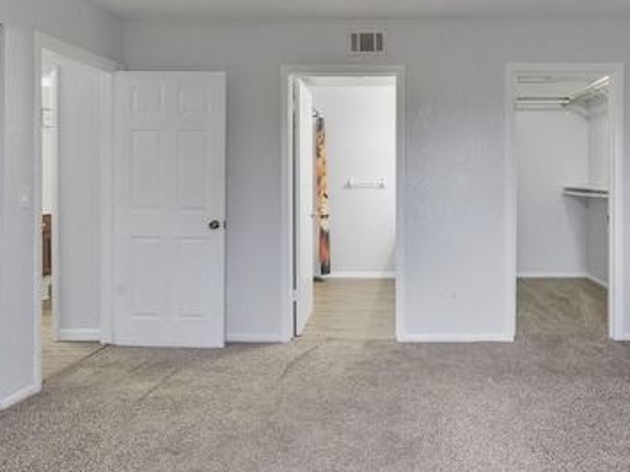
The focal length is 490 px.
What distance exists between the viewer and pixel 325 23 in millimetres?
3711

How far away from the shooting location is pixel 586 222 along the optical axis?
18.8ft

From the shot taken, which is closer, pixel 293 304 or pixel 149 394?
pixel 149 394

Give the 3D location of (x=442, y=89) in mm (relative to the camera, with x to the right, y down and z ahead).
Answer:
(989, -1133, 3581)

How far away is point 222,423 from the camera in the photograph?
2765 mm

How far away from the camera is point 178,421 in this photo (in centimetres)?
282

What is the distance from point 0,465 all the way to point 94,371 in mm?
1096

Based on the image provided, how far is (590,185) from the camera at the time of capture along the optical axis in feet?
18.4

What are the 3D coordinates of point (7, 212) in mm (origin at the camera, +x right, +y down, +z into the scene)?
(-1677, -161, 3102)

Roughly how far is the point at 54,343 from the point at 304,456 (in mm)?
2730

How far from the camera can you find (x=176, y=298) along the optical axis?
3986 mm

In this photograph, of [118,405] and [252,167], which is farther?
[252,167]

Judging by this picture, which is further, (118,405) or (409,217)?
(409,217)

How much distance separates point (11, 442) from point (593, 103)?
611cm

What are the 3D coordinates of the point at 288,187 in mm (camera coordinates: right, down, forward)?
(-181, -394, 3892)

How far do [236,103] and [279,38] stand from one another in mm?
609

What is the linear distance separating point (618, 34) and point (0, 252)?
432 centimetres

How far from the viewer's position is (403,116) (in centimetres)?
365

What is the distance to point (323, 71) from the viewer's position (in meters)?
3.76

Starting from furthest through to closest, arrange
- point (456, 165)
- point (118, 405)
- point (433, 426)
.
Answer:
1. point (456, 165)
2. point (118, 405)
3. point (433, 426)

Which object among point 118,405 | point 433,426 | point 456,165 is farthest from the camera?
point 456,165

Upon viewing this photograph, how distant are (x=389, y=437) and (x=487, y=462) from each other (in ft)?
1.59

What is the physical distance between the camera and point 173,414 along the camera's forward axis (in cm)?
291
